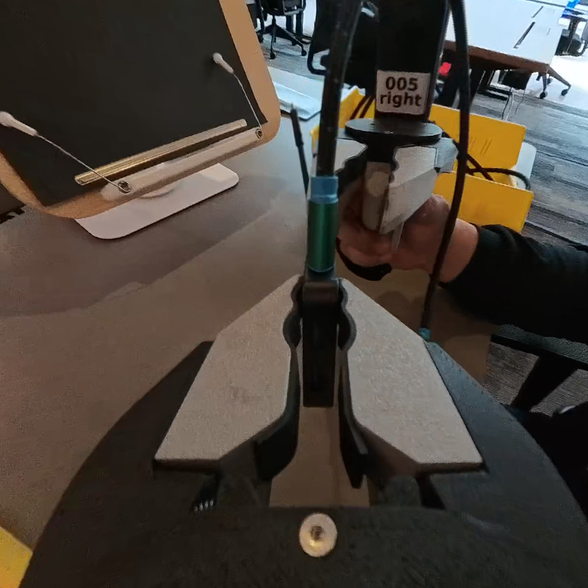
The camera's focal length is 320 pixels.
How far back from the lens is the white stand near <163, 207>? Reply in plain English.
Seen from the camera, the white stand near <163, 207> lies at a depth of 0.469 meters.
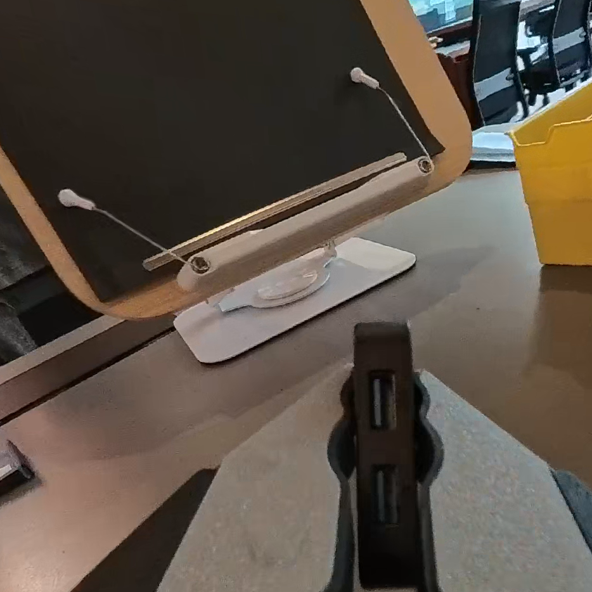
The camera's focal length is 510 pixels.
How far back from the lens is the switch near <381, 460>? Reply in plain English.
Seen from the camera, the switch near <381, 460> lies at a depth of 0.102 meters.
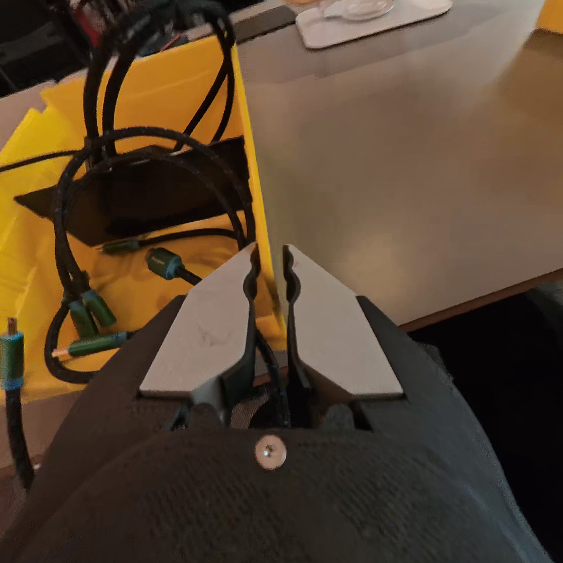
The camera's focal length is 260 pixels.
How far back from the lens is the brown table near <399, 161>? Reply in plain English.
Seen from the camera, the brown table near <399, 161> lies at a depth of 0.267 meters.
